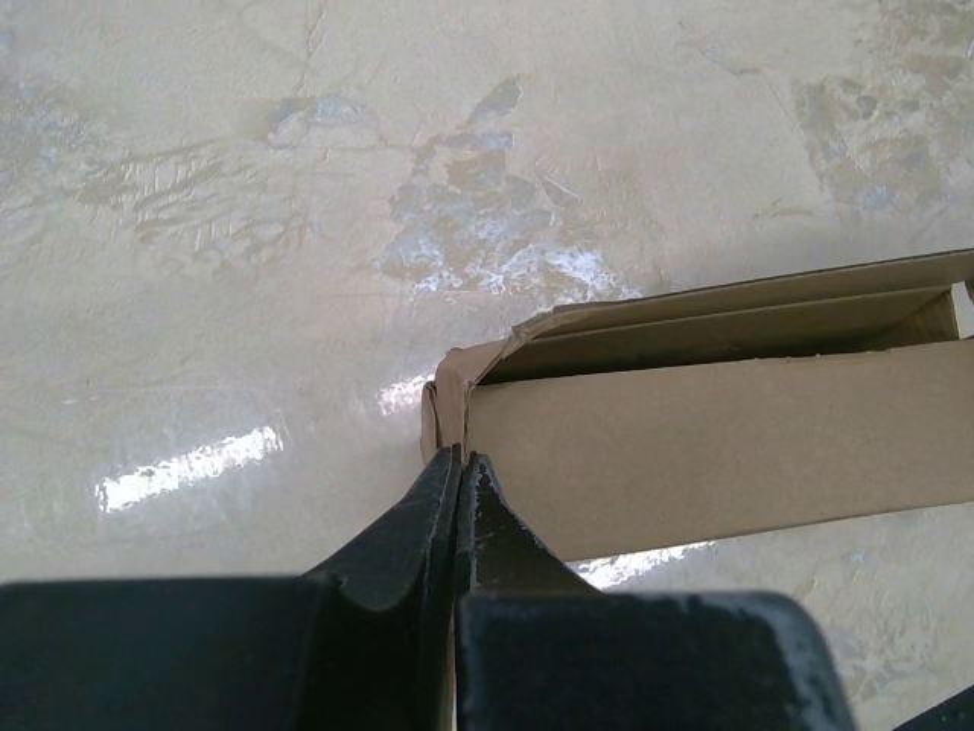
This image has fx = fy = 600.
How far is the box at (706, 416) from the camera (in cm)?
17.1
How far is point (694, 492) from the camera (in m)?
0.164
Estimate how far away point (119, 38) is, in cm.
26.1
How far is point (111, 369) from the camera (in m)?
0.236
